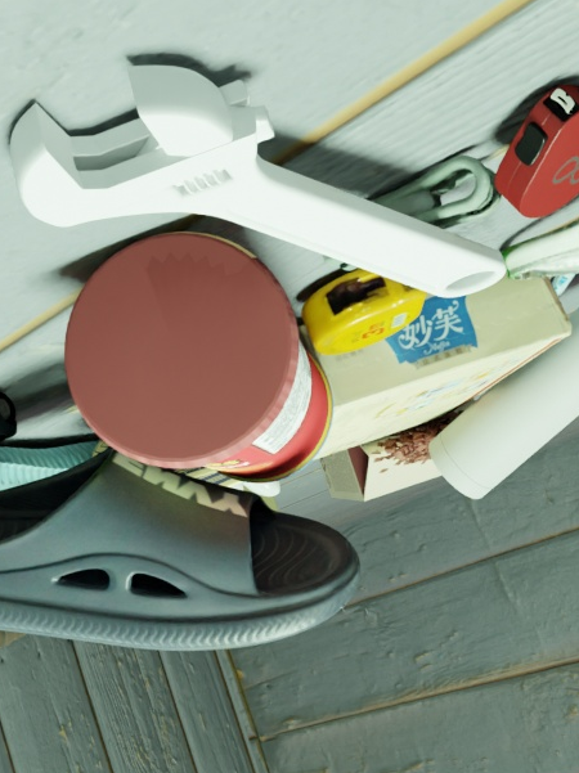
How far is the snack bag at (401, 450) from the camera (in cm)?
93.9
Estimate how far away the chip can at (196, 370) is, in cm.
52.6
